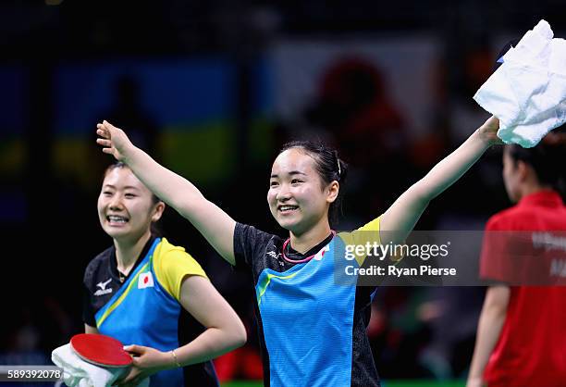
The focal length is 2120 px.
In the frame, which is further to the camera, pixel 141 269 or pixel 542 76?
pixel 141 269

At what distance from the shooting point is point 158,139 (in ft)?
65.3

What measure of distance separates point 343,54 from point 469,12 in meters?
1.44

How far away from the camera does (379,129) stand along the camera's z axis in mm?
20297

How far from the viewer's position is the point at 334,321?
27.8 ft

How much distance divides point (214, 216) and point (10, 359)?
995 cm

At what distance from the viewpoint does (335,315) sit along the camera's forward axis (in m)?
8.48

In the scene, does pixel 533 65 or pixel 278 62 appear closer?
pixel 533 65

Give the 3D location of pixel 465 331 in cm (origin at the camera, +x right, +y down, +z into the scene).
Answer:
(168, 127, 1953)

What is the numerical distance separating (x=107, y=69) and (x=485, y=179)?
3.77m

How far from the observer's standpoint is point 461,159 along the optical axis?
8.09 metres

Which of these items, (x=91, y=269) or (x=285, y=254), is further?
(x=91, y=269)

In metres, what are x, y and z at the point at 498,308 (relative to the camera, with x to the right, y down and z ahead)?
(1.21, 0.65, 11.91)

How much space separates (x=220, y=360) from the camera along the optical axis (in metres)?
18.3

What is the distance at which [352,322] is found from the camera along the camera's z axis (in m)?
8.50

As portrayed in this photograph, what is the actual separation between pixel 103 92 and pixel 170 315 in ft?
34.7

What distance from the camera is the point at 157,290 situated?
10055 millimetres

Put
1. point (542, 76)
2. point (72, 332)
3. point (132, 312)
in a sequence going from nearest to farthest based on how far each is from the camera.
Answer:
point (542, 76)
point (132, 312)
point (72, 332)

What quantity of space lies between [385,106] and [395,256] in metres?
12.0

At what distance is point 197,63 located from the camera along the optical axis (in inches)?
802

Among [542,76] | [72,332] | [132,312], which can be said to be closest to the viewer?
[542,76]

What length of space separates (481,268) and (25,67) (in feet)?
30.7

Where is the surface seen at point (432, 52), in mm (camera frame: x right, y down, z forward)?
(1416, -1337, 20141)
